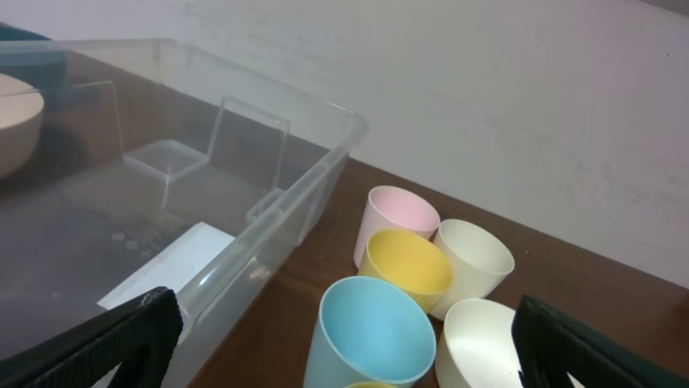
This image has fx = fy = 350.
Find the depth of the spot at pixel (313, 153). 41.0 centimeters
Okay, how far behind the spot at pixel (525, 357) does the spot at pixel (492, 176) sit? 49.0 centimeters
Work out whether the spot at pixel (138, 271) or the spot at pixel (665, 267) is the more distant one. the spot at pixel (665, 267)
